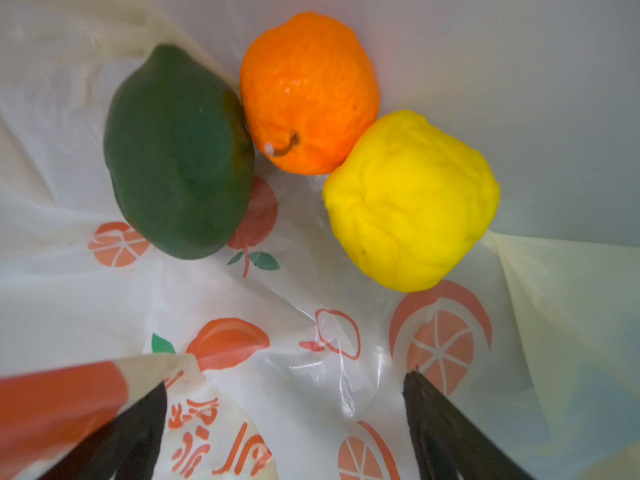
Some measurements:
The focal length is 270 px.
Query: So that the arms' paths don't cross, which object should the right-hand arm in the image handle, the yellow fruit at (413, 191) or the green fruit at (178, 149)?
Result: the yellow fruit
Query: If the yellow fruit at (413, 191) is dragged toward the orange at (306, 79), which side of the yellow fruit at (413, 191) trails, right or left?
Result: right
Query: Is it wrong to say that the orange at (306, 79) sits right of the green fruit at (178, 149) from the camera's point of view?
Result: no
